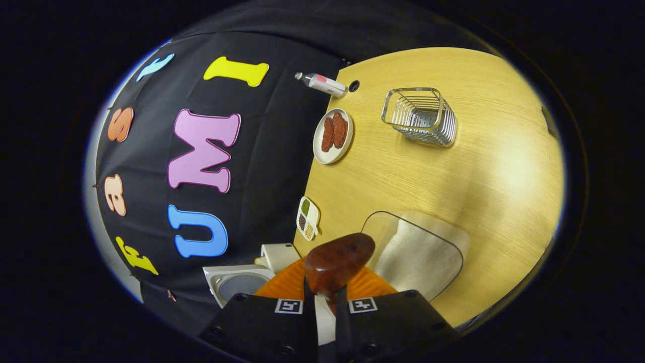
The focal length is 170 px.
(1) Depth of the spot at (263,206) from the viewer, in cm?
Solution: About 71.0 centimetres
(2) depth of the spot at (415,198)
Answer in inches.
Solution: About 11.0 inches
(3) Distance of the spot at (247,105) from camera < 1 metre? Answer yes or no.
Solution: Yes
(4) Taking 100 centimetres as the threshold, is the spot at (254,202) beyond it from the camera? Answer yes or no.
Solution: No
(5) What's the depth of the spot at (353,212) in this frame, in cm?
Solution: About 43.5 centimetres
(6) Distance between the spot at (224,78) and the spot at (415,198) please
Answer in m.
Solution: About 0.869 metres
